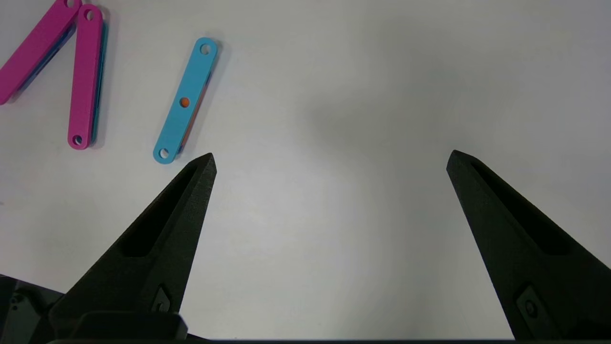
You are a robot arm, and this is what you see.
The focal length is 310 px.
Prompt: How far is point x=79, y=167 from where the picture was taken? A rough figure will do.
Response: 30 cm

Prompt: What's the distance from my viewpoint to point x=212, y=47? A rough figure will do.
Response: 27 cm

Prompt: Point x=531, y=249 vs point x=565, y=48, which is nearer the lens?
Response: point x=531, y=249

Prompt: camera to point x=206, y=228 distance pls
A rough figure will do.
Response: 30 cm

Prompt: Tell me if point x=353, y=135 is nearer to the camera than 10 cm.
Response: nope

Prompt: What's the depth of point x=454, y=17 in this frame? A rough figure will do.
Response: 27 cm

